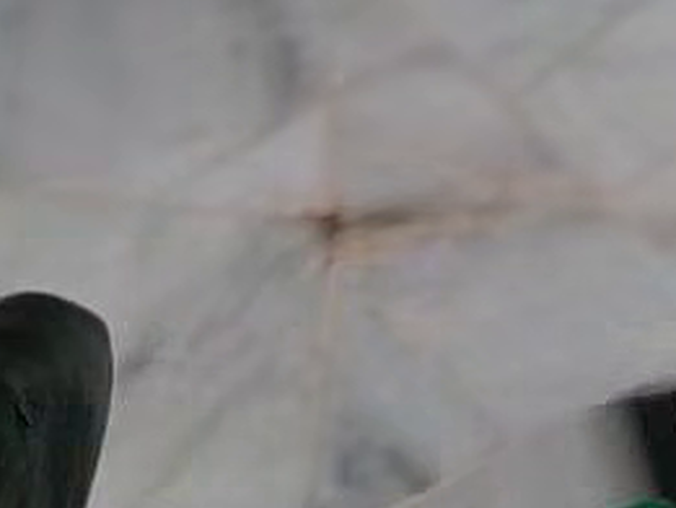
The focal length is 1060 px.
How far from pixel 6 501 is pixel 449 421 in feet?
2.387

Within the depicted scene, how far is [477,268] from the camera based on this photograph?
0.847 m

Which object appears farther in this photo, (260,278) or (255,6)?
(255,6)

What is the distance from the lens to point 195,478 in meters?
0.762

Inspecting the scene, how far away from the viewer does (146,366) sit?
31.77 inches

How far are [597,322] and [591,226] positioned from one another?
88 millimetres

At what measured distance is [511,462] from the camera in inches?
30.14

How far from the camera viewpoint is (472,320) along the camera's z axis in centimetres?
82.4

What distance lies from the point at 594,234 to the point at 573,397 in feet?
0.481

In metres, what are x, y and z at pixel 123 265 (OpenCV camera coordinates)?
(-0.173, 0.010, 0.851)

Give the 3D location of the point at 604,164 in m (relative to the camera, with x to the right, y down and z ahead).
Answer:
(0.229, -0.076, 0.890)

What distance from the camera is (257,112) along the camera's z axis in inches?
36.39

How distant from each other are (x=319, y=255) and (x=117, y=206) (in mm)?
175

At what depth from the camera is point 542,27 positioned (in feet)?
3.169

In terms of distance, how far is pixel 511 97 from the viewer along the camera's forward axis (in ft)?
3.041

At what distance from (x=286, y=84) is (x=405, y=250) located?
0.197 meters

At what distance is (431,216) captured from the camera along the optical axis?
2.854ft

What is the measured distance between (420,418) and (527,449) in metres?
0.082

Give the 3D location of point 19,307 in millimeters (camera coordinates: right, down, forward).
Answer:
(-27, 5, 91)

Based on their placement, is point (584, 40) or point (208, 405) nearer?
point (208, 405)

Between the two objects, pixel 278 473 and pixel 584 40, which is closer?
pixel 278 473
